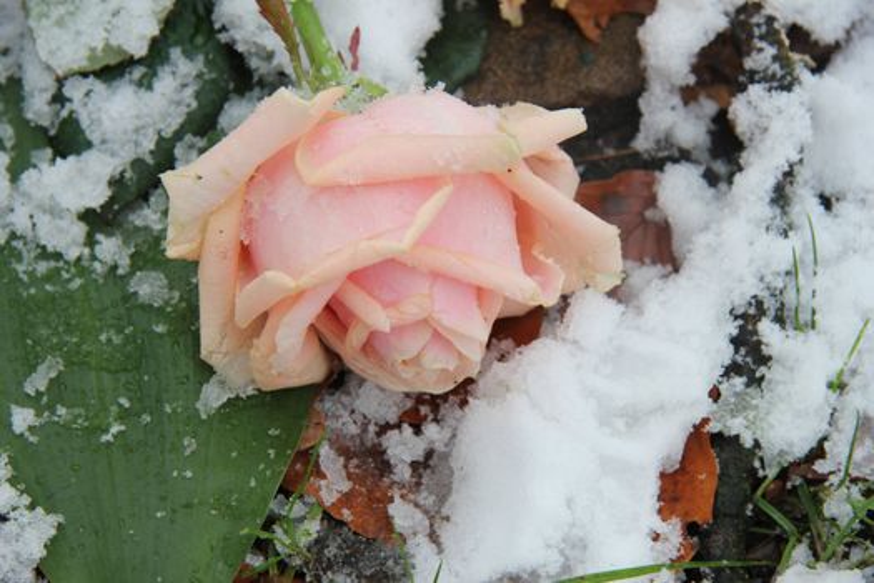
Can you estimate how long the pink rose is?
7.6 cm
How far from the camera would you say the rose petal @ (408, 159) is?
27.2 cm
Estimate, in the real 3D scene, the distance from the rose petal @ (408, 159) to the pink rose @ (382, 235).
1.3 cm
